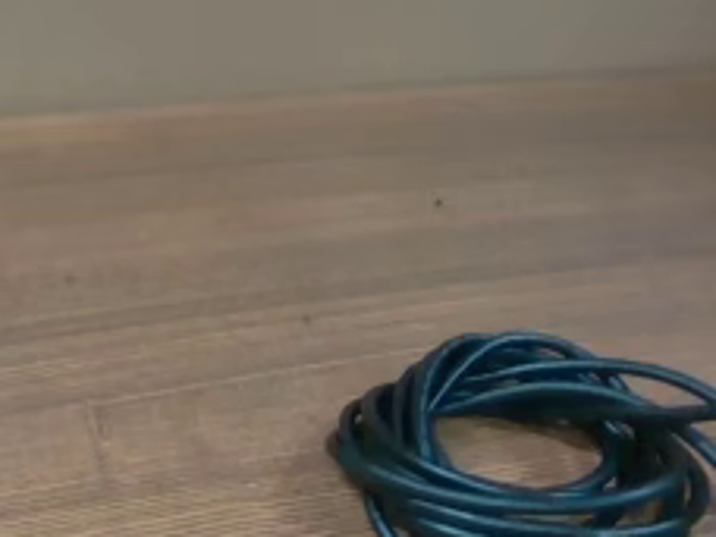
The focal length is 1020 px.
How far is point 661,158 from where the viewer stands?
2.097 ft

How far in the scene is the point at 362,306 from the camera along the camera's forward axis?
18.24 inches

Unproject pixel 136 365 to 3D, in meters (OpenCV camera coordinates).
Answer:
(-0.090, 0.039, 0.405)

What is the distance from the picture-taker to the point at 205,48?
2.064ft

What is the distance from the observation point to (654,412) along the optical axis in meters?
0.38

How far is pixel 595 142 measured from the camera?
2.125 ft

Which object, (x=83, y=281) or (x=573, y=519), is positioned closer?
(x=573, y=519)

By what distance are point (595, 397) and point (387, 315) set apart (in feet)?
0.34

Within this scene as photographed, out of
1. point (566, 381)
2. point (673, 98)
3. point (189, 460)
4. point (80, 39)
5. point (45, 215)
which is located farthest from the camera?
point (673, 98)

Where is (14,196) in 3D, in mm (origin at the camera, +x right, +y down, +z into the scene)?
(-180, -38, 512)

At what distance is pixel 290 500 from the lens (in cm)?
35.5

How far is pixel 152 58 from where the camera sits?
61.9 centimetres

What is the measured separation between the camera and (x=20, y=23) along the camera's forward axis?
0.57 meters

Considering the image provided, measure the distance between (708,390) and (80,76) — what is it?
388 mm

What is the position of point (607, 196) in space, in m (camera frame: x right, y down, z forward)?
(0.130, -0.040, 0.590)

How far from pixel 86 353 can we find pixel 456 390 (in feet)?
0.48

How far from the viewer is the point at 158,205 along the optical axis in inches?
20.47

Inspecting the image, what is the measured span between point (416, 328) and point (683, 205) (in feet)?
0.68

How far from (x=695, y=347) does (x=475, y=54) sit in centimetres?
30.5

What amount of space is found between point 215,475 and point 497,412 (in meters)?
0.11

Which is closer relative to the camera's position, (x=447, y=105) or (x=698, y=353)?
(x=698, y=353)

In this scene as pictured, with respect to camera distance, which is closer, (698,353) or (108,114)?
(698,353)

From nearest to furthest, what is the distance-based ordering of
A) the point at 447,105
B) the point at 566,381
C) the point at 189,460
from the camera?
the point at 189,460, the point at 566,381, the point at 447,105
